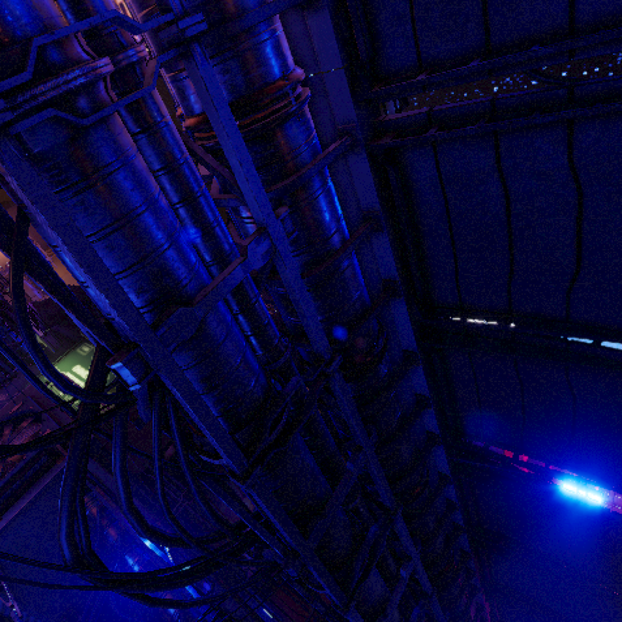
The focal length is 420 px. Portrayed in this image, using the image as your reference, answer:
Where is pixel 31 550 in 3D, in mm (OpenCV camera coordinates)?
(-10062, 8594, 14621)

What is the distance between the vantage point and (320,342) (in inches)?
259

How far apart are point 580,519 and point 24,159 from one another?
13.5 meters

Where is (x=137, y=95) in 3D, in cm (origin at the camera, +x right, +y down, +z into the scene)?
(-164, -203, 370)

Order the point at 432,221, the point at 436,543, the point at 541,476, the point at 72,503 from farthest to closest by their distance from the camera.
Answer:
the point at 436,543
the point at 541,476
the point at 432,221
the point at 72,503

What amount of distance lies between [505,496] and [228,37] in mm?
12929

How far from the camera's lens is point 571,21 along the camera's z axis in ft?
15.3

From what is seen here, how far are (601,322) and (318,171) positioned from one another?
506 centimetres

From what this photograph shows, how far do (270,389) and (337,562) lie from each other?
15.7 ft

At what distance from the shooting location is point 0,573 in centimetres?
1332

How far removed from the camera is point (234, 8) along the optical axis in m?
4.63

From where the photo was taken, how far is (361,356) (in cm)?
817

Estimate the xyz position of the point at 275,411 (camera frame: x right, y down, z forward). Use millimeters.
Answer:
(-534, 1437, 6088)

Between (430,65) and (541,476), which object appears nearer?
(430,65)

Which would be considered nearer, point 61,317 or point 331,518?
point 331,518

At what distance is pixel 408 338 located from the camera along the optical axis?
9052 millimetres

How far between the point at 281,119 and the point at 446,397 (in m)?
7.43

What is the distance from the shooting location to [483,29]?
5.09 metres

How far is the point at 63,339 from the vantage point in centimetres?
3352

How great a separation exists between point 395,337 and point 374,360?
3.89 feet

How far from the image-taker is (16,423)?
666 inches

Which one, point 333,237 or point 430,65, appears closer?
point 430,65

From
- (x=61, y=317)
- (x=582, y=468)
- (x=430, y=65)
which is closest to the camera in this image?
(x=430, y=65)
